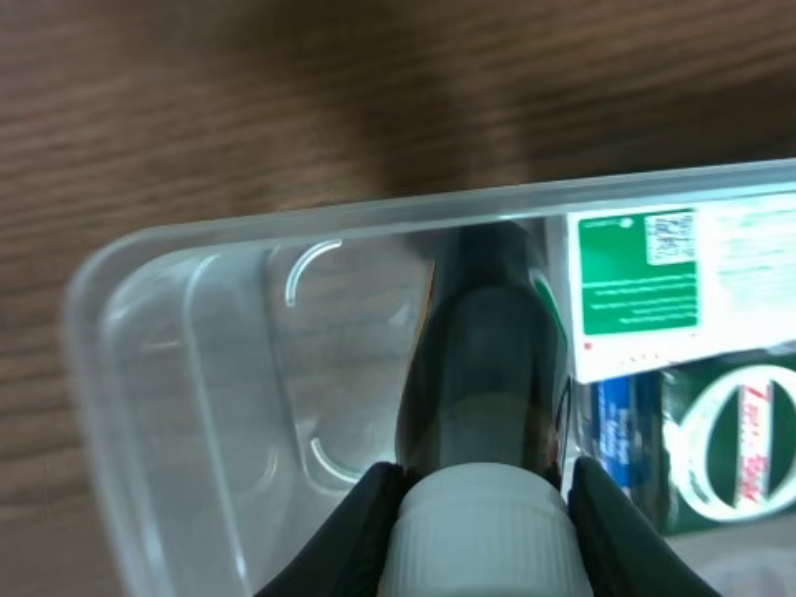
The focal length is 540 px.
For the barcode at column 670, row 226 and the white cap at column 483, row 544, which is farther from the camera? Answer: The barcode
